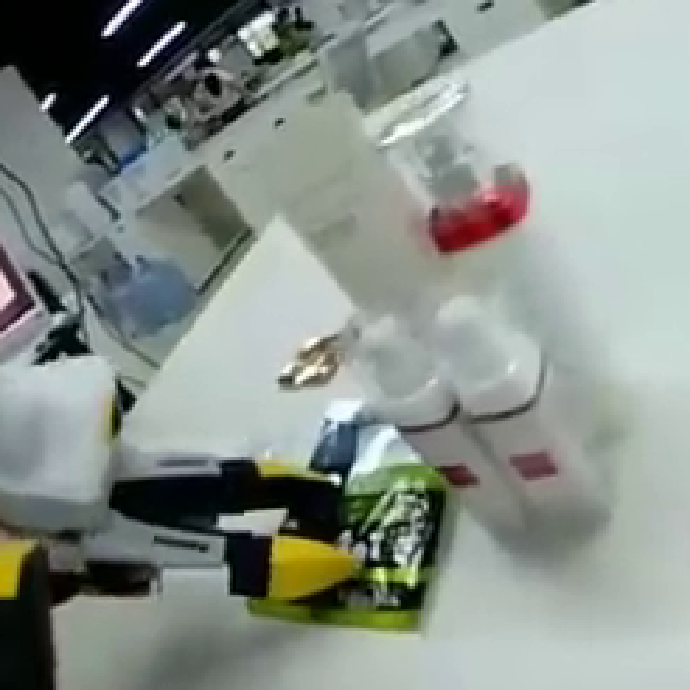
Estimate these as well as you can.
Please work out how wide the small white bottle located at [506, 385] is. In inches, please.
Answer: 1.2 inches
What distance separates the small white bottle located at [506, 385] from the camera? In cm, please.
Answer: 18.3 centimetres
